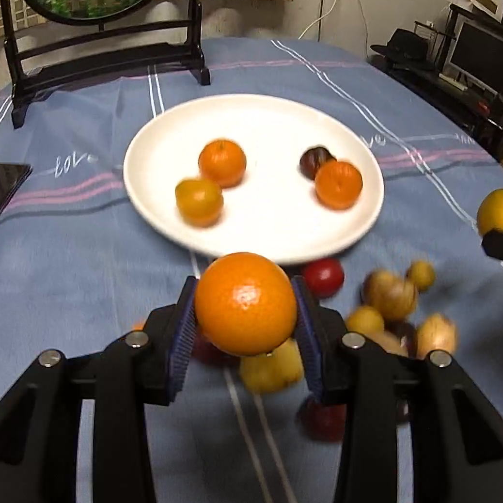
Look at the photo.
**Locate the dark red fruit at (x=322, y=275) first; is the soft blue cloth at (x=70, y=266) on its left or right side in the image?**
Left

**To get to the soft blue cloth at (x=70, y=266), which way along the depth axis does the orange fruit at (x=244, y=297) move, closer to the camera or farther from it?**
Farther

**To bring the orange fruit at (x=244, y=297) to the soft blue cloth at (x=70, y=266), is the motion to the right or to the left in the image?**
Left

